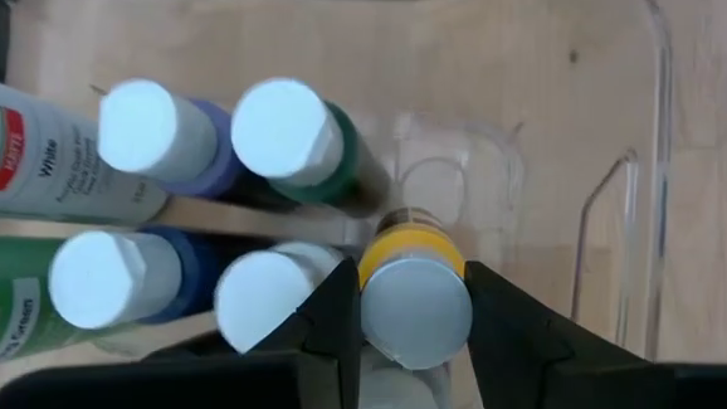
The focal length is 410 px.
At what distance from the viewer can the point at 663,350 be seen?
0.163m

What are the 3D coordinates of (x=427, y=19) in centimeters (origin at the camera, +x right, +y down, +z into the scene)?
(3.1, -8.9, 19.5)

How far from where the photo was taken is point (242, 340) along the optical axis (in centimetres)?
9.1

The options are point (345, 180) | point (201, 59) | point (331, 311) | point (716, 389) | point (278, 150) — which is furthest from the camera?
point (201, 59)

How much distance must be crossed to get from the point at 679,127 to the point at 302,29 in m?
0.180

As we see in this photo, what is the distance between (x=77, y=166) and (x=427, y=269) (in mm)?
150

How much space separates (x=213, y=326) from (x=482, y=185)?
0.144 meters

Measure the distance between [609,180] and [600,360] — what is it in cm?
14.1

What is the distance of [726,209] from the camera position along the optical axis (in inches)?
6.43

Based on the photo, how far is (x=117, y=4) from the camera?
0.229m

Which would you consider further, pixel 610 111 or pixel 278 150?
pixel 610 111

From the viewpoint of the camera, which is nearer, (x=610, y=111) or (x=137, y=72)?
(x=610, y=111)

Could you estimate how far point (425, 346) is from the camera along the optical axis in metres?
0.083

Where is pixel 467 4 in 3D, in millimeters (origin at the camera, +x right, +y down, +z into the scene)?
(50, -95, 192)

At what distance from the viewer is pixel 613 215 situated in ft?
0.563

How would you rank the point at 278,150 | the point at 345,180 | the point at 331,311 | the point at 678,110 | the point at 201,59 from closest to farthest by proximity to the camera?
the point at 331,311 < the point at 278,150 < the point at 345,180 < the point at 678,110 < the point at 201,59

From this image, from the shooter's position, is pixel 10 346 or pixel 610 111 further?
pixel 610 111

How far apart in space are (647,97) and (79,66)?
0.952 ft

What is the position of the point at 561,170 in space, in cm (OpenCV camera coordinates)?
(8.8, -1.5, 17.7)

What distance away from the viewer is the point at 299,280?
97mm

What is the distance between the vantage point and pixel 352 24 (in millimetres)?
202

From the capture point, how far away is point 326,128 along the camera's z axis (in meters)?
0.106

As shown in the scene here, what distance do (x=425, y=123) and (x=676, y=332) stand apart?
138mm
